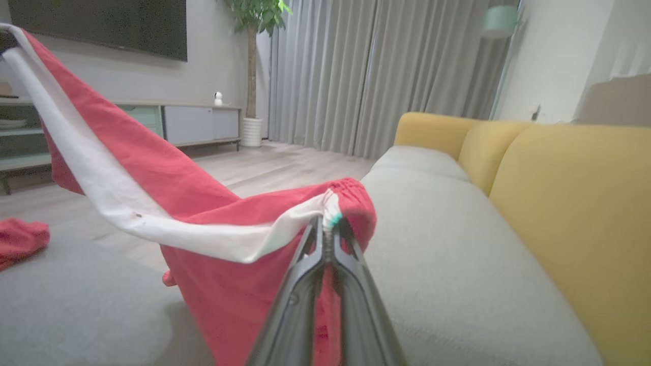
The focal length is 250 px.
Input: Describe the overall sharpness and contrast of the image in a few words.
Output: Slightly soft and hazy
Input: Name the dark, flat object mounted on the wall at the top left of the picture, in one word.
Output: Television
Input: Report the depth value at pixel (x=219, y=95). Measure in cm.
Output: 268 cm
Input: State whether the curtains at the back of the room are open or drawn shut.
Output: The curtains are drawn shut.
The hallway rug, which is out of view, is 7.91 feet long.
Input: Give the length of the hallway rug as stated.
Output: The hallway rug is 7.91 feet long.
